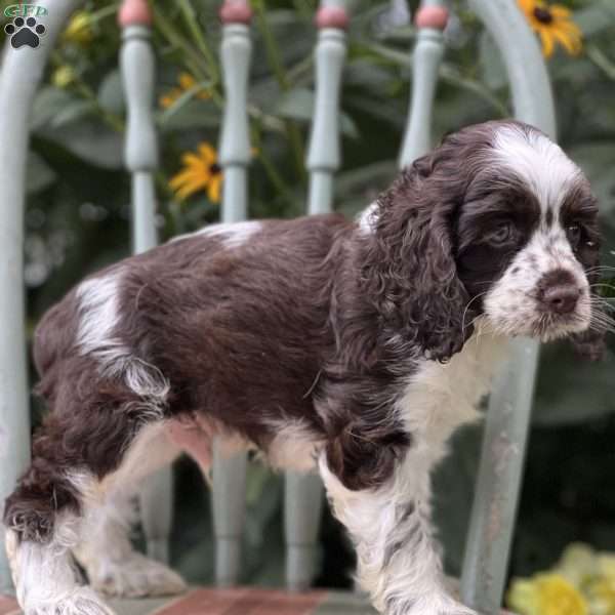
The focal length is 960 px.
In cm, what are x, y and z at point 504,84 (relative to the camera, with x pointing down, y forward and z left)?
(-53, 227, -47)

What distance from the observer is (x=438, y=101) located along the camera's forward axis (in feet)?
9.00

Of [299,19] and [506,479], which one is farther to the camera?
[299,19]

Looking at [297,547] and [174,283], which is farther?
[297,547]

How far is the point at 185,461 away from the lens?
2.82m

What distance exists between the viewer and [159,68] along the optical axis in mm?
2766

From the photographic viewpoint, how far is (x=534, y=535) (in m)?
2.79

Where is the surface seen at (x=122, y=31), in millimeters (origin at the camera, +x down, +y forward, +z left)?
(-704, 2441, 472)

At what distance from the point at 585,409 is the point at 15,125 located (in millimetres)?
1486

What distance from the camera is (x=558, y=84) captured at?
107 inches

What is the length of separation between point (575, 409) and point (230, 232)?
1064 mm

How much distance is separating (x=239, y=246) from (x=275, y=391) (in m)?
0.28

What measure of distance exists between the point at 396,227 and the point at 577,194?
280mm

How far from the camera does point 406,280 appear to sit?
58.2 inches

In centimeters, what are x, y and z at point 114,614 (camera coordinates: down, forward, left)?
(55, 171, 35)

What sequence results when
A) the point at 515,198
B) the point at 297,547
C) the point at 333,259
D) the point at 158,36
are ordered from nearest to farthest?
the point at 515,198 → the point at 333,259 → the point at 297,547 → the point at 158,36

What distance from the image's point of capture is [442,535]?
8.13 feet

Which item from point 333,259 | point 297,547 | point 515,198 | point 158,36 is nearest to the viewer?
point 515,198

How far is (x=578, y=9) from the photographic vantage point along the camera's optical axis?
8.95 ft

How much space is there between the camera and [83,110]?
2.47 meters

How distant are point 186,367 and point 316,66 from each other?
96cm

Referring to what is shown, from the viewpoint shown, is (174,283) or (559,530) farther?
(559,530)

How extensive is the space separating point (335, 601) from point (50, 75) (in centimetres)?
176
